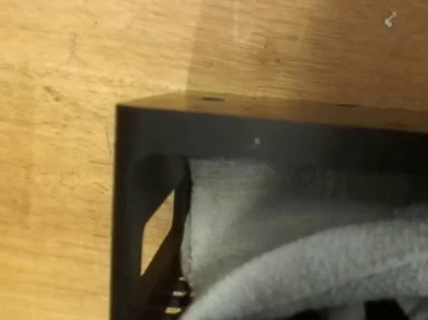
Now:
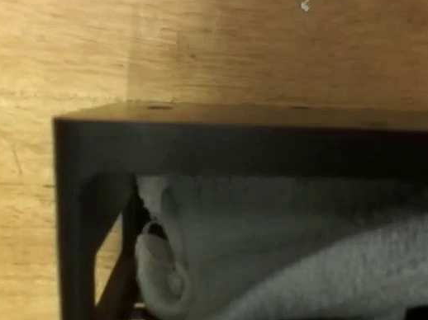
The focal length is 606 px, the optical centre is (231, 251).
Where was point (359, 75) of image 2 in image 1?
out of view
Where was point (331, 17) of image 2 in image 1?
[412, 35]
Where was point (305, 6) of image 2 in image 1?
[388, 22]
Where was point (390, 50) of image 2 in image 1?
out of view
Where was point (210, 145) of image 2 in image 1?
moved
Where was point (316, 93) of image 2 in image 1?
[389, 105]
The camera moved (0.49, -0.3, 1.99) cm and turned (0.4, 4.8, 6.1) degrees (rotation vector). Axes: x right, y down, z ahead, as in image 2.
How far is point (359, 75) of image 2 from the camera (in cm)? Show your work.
Same point in image 1: out of view, so can't triangulate
Depth: about 24.5 cm
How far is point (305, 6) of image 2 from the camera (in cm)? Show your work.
Same point in image 1: (388, 22)
Lens distortion: small
Corrected for the turn = (388, 22) rotated by (-0.4, -4.8, -6.1) degrees = (310, 18)
Parallax in y = 18 - 6 = 12 px
Pixels from centre = 18 - 251 = -233 px
Depth = (focal length * move down - pixels from centre * move ahead) / parallax = (606 * (-0.3) - (-233) * 1.99) / 12 = (-181.8 - (-463.67)) / 12 = 281.87 / 12 = 23.5 cm
